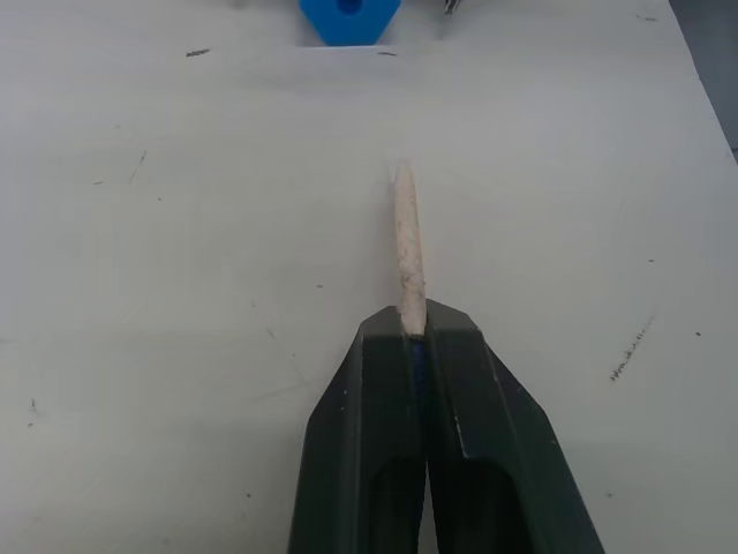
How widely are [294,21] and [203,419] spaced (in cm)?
14.0

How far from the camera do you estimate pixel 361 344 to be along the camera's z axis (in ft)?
0.244

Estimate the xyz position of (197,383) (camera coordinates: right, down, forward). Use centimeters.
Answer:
(-3.7, 2.3, 9.7)

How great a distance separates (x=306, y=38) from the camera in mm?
158

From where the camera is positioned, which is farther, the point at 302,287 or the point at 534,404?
the point at 302,287

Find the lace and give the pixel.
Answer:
(407, 248)

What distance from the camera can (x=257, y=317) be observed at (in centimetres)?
10.5

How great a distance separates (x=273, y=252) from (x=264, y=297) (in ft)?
0.040

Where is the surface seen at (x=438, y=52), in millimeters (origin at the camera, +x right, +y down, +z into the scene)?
(24, -76, 153)

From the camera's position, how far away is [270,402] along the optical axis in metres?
0.095

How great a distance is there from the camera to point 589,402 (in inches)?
3.71

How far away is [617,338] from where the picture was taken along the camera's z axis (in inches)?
3.98

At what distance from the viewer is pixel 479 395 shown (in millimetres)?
65

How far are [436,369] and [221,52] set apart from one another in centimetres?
13.9

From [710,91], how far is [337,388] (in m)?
0.155

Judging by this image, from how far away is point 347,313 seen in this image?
10.5 cm

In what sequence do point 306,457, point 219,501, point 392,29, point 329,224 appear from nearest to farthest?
point 306,457, point 219,501, point 329,224, point 392,29

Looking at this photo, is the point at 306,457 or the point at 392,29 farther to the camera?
the point at 392,29
